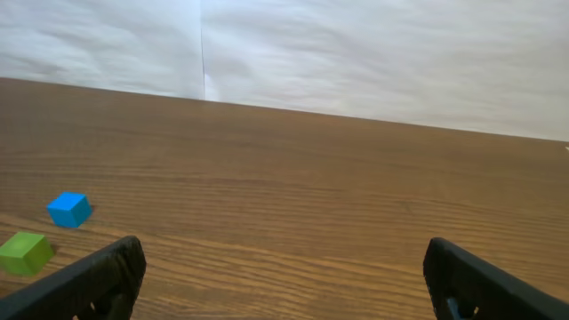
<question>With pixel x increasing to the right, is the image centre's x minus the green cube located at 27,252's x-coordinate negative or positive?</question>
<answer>positive</answer>
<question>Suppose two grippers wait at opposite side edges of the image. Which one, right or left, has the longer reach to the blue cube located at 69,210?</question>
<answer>right</answer>
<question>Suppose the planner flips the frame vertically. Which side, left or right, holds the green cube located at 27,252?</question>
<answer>left</answer>
